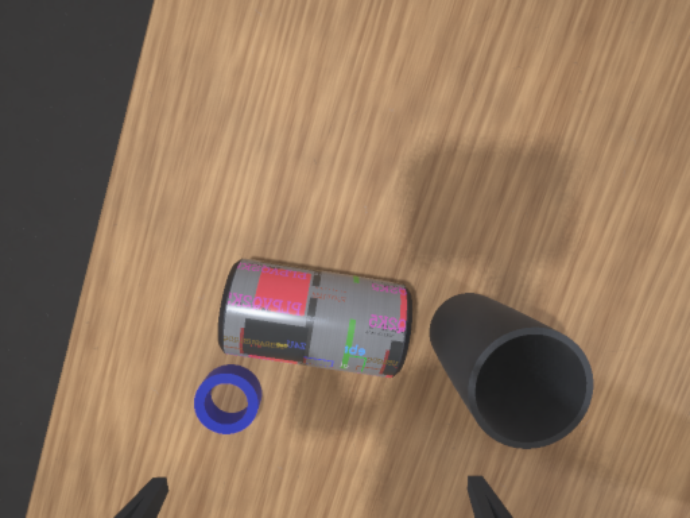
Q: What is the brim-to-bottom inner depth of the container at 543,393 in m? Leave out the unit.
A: 0.109
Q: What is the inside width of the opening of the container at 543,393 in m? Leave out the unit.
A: 0.061
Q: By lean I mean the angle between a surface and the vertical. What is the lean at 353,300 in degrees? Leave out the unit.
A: 49
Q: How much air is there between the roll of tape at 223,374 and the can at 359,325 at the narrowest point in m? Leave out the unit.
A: 0.024
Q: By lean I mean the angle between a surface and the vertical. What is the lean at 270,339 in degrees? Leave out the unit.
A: 72
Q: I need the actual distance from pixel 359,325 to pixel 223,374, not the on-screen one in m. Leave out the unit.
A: 0.118
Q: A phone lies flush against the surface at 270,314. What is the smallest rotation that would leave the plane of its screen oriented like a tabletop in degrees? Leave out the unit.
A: 10
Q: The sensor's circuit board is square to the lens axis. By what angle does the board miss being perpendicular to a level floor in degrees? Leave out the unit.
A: 83
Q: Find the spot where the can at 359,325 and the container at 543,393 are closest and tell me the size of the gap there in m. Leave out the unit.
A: 0.025
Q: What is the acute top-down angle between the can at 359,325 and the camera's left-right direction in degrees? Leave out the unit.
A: 9
